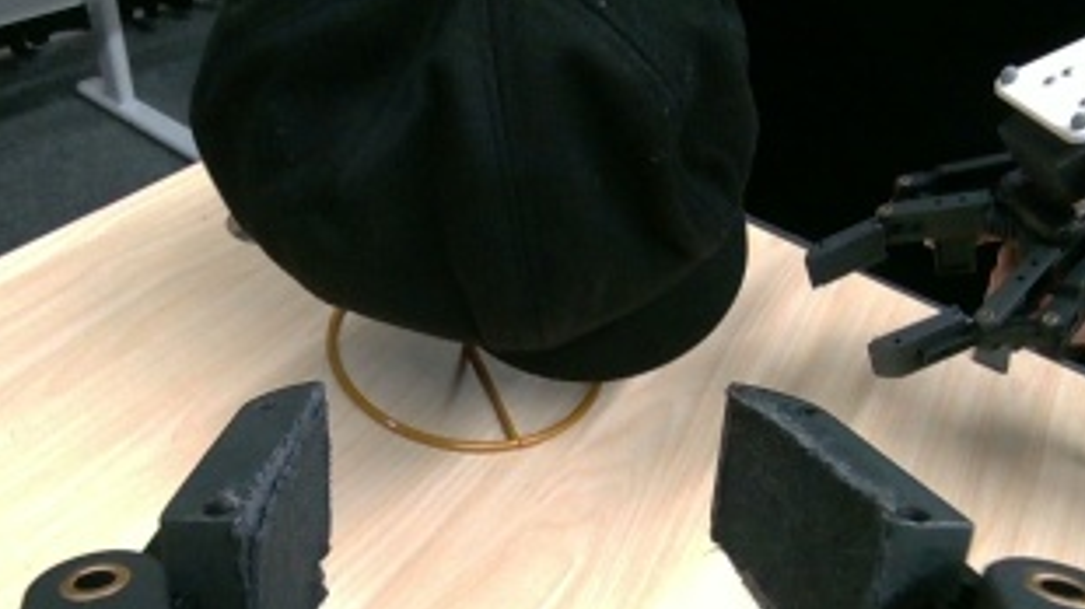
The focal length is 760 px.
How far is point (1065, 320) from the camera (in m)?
0.32
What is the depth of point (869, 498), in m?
0.07
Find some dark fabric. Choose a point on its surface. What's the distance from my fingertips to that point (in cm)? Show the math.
Where the fingertips would meet: at (523, 442), depth ≈ 11.4 cm
Dark fabric: at (477, 131), depth ≈ 23.7 cm
Forward = object depth - fingertip depth = 23.7 - 11.4 = 12.3 cm
Right of the fingertips ≈ -0.4 cm
Down from the fingertips ≈ -8.9 cm
Straight-line distance = √(forward² + right² + down²) = √(12.3² + (-0.4)² + (-8.9)²) = 15.2 cm
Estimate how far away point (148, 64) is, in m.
1.99
